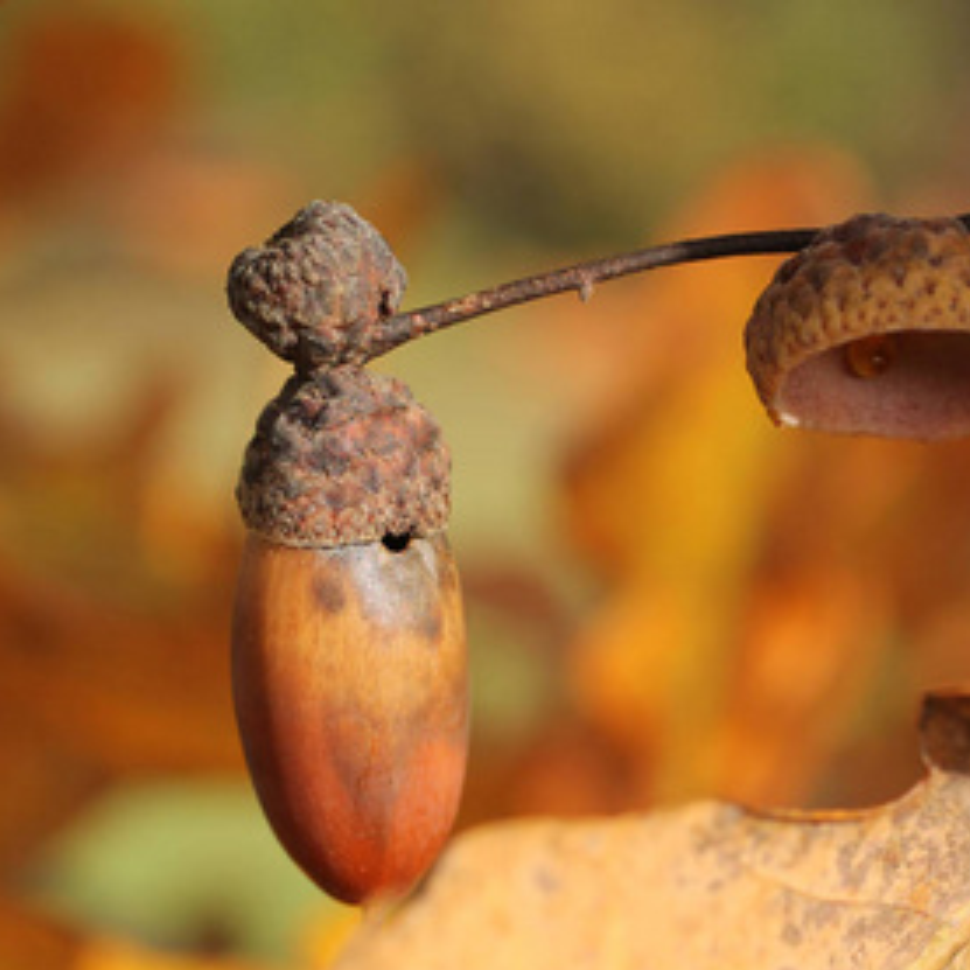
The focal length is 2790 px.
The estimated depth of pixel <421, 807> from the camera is 173 mm.
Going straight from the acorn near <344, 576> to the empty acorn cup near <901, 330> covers 37 mm.
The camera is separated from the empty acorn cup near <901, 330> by 169 mm.
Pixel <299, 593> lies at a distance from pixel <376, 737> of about 10 mm.
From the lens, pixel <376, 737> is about 169 mm away.
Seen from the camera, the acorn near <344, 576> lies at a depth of 169 mm.
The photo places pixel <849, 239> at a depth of 164 mm.
